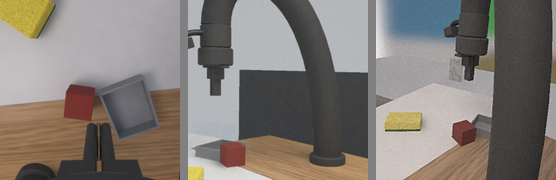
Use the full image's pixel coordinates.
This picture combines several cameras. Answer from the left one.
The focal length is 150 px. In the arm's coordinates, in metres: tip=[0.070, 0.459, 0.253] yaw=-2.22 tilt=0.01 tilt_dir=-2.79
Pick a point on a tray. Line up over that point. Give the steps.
Tray: at (129, 107)
Spot straight below the gripper: (97, 81)
Offset right in the image ≈ 0.064 m
Offset up in the image ≈ -0.053 m
Image right, in the arm's axes = (cos(yaw), sin(yaw)) = (cos(-2.22), sin(-2.22)) = (-0.605, -0.797)
Image up, in the arm's axes = (-sin(yaw), cos(yaw)) = (0.797, -0.605)
Move = offset right * image right + offset up * image up = 0.064 * (-0.605, -0.797) + (-0.053) * (0.797, -0.605) = (-0.081, -0.019) m
Target = tip + move = (0.070, 0.459) + (-0.081, -0.019) = (-0.011, 0.440) m
Length of the move = sqrt((-0.081)^2 + (-0.019)^2) = 0.083 m
Lined up to begin with (within 0.02 m)? 0.083 >= 0.02, so no
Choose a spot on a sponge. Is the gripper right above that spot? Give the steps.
Sponge: at (22, 14)
Spot straight below the gripper: (97, 81)
Offset right in the image ≈ -0.109 m
Offset up in the image ≈ 0.112 m
Image right, in the arm's axes = (cos(yaw), sin(yaw)) = (cos(-2.22), sin(-2.22)) = (-0.605, -0.797)
Image up, in the arm's axes = (-sin(yaw), cos(yaw)) = (0.797, -0.605)
Move = offset right * image right + offset up * image up = -0.109 * (-0.605, -0.797) + 0.112 * (0.797, -0.605) = (0.155, 0.019) m
Target = tip + move = (0.070, 0.459) + (0.155, 0.019) = (0.225, 0.478) m
Length of the move = sqrt(0.155^2 + 0.019^2) = 0.156 m
Lined up (within 0.02 m)? 0.156 >= 0.02, so no
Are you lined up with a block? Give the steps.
Block: at (79, 102)
Spot straight below the gripper: (97, 81)
Offset right in the image ≈ -0.030 m
Offset up in the image ≈ -0.023 m
Image right, in the arm's axes = (cos(yaw), sin(yaw)) = (cos(-2.22), sin(-2.22)) = (-0.605, -0.797)
Image up, in the arm's axes = (-sin(yaw), cos(yaw)) = (0.797, -0.605)
Move = offset right * image right + offset up * image up = -0.030 * (-0.605, -0.797) + (-0.023) * (0.797, -0.605) = (0.000, 0.038) m
Target = tip + move = (0.070, 0.459) + (0.000, 0.038) = (0.070, 0.497) m
Length of the move = sqrt(0.000^2 + 0.038^2) = 0.038 m
Lined up (within 0.02 m)? 0.038 >= 0.02, so no
